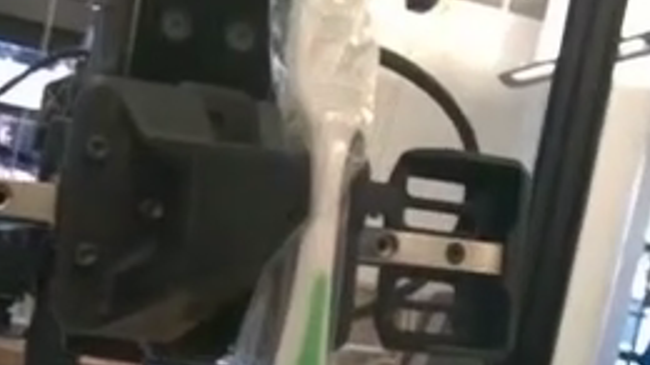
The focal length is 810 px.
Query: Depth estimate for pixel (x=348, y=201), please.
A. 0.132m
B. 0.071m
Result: A
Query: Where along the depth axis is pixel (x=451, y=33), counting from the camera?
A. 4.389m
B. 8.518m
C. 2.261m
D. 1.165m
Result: A
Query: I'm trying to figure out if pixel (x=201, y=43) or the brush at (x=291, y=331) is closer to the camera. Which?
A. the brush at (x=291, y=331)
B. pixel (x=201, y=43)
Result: A
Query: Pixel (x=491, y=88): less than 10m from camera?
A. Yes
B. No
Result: A
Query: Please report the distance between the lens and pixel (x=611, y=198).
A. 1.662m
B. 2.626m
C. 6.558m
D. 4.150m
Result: D
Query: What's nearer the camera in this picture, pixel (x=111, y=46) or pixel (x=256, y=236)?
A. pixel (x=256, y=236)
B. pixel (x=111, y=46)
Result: A
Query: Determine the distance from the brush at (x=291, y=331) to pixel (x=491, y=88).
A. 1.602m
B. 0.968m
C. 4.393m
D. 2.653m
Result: C
